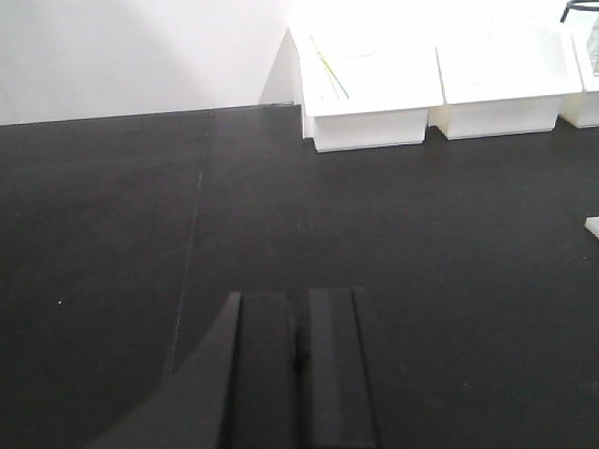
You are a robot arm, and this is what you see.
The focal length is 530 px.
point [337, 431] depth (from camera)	7.5 cm.
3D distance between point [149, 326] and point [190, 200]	19.0 cm.
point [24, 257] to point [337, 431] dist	46.3 cm.
